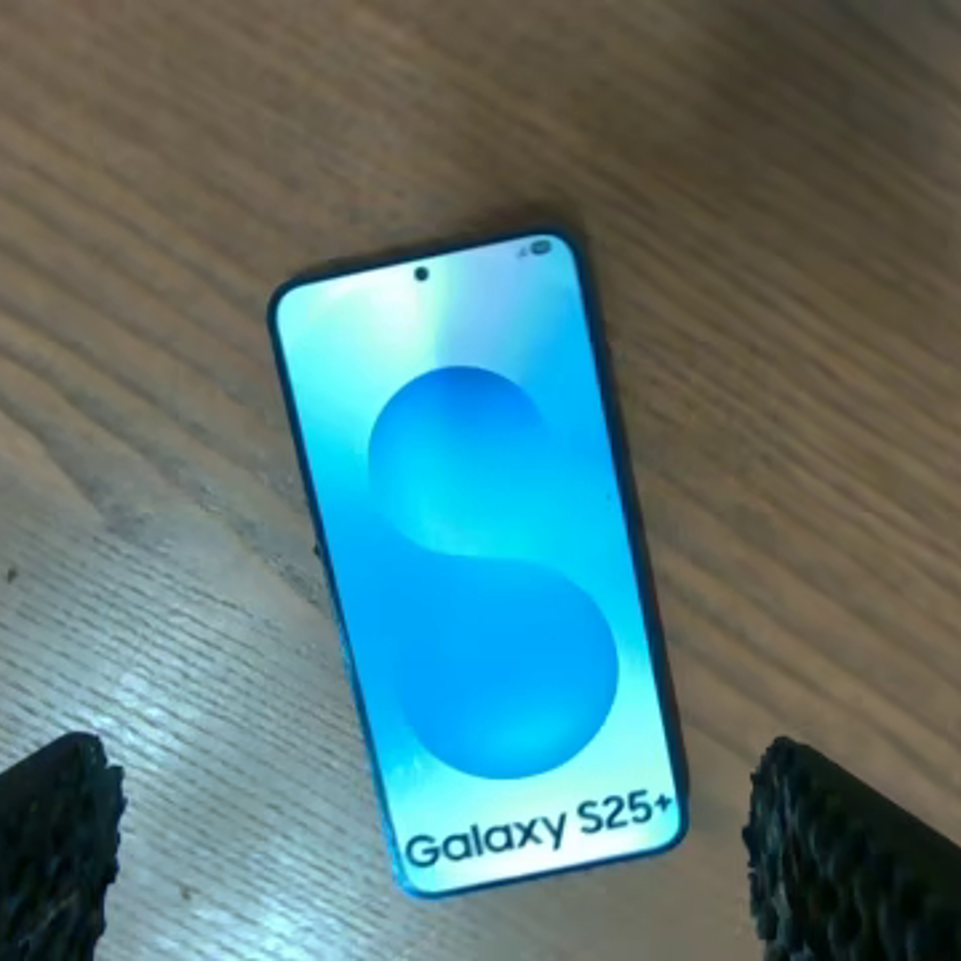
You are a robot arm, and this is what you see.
The phone — how wide is it in reality, in cm? Round it. Digits only.
8
How long is the phone from one end to the other, in cm? Round it. Digits only.
16
Work out how far the phone is from the camera's viewpoint. (Unit: cm) Round it. Digits only.
20
